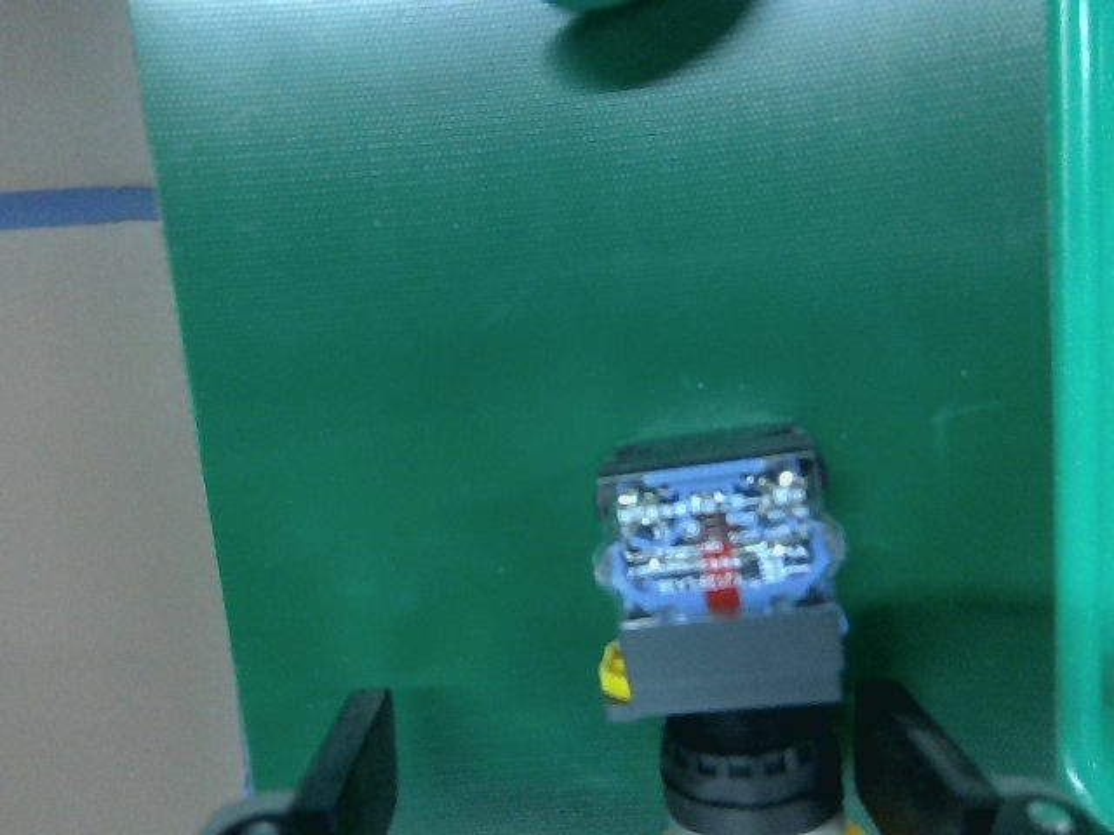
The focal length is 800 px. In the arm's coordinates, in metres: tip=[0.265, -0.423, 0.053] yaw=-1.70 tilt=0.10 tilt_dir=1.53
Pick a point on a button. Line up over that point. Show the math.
Button: pixel (718, 576)
Going straight down, the gripper lands at: (621, 714)
Gap right in the picture ≈ 0.016 m
Gap up in the picture ≈ 0.037 m
Picture right, in the arm's axes = (cos(yaw), sin(yaw)) = (cos(-1.70), sin(-1.70)) = (-0.129, -0.992)
Picture up, in the arm's axes = (-sin(yaw), cos(yaw)) = (0.992, -0.129)
Move = gap right · picture right + gap up · picture up = 0.016 · (-0.129, -0.992) + 0.037 · (0.992, -0.129) = (0.035, -0.021) m
New position = tip + move = (0.265, -0.423) + (0.035, -0.021) = (0.300, -0.444) m
Length of the move = √(0.035² + (-0.021)²) = 0.041 m
Lined up before the move (within 0.02 m)? 0.041 ≥ 0.02, so no
